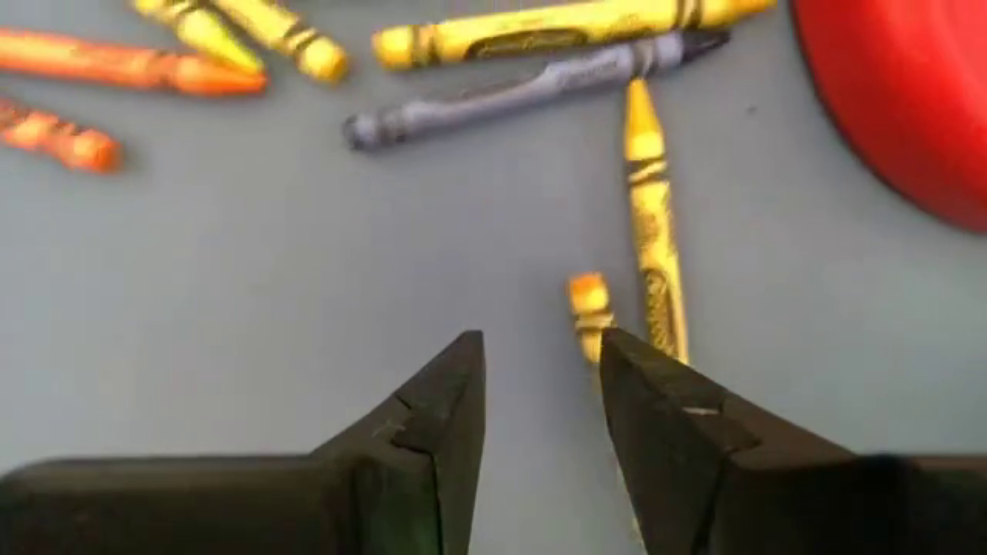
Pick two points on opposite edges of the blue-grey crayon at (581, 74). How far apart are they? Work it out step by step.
True span ≈ 9.1 cm
Opposite edges: (346, 136), (728, 36)
Span in pixels = √((728 − 346)² + (136 − 36)²) = 395 px
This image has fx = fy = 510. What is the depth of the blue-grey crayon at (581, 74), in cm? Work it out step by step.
Distance from the camera = focal length × true span ÷ span in pixels = 510 × 9.1 ÷ 395 = 11.7 cm
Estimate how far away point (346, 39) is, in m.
0.12
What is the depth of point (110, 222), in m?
0.13
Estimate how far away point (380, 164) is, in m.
0.12
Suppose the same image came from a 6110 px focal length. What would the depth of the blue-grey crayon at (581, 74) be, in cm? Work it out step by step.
Distance from the camera = focal length × true span ÷ span in pixels = 6110 × 9.1 ÷ 395 = 140.8 cm
